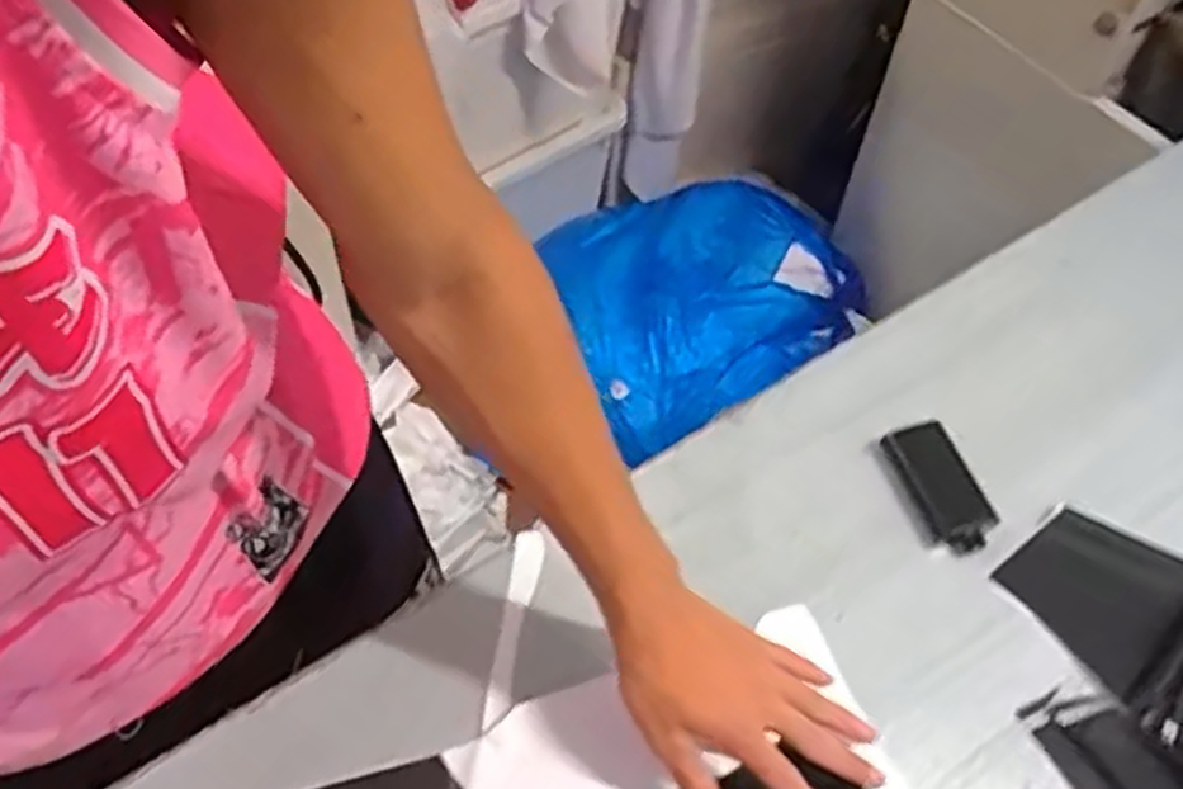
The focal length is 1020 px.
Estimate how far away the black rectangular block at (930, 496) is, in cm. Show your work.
Opposite edges: (901, 428), (976, 552)
Actual span ≈ 9.8 cm
Span in the image = √((976 - 901)² + (552 - 428)²) = 145 px
Depth = focal length · actual span / span in the image = 1020 · 9.8 / 145 = 68.9 cm
